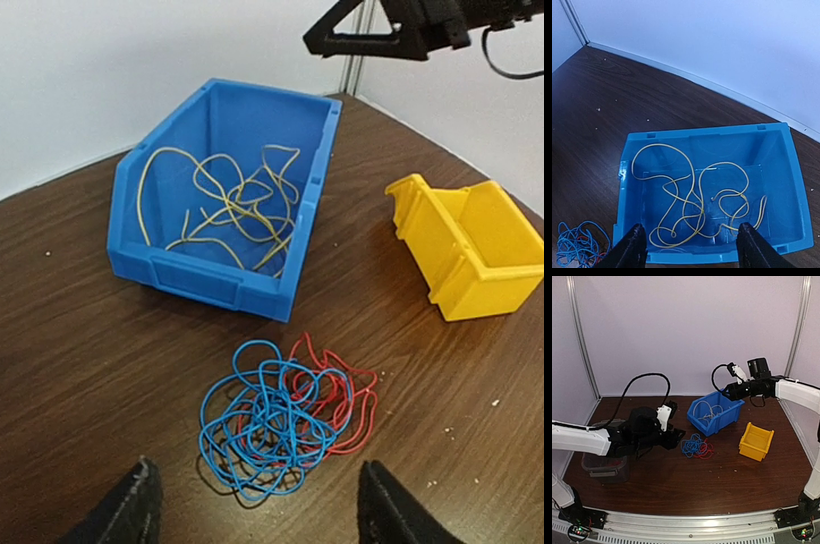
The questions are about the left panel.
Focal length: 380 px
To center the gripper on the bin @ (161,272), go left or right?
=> Left.
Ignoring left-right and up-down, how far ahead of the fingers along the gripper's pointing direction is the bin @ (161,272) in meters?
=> 0.207 meters.
